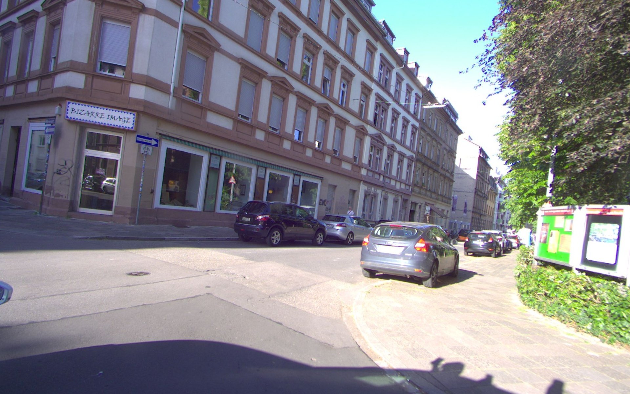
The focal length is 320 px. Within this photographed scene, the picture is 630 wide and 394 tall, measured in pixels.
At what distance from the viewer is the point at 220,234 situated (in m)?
12.6

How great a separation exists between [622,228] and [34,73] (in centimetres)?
1846

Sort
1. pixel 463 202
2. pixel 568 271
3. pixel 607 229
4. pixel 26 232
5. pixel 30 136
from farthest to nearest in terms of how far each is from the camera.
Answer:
pixel 463 202, pixel 30 136, pixel 26 232, pixel 568 271, pixel 607 229

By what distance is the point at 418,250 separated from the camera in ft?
23.6

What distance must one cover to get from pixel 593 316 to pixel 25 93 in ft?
62.2

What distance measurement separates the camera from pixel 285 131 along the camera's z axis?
58.5 feet

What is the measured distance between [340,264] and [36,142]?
13.0m

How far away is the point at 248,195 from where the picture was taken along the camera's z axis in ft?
53.1

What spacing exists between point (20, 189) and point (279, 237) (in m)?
10.5

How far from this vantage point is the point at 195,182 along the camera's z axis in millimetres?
14326

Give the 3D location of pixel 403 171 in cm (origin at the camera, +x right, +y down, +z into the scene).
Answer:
(856, -324, 3203)

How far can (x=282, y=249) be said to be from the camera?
1104cm

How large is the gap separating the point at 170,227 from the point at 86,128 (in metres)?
4.38

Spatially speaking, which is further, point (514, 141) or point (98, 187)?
point (98, 187)

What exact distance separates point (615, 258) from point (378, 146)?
22.6m

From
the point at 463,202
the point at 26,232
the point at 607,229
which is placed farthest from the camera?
the point at 463,202

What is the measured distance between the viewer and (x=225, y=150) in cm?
1470

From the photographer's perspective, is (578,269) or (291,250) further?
(291,250)

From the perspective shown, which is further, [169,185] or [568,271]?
[169,185]

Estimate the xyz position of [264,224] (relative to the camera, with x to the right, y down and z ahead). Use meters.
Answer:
(-1.79, 0.62, 11.26)

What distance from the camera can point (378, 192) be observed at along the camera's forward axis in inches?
1097

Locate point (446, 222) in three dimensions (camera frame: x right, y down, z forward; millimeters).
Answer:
(19166, 2359, 47781)

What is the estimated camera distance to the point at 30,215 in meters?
10.9
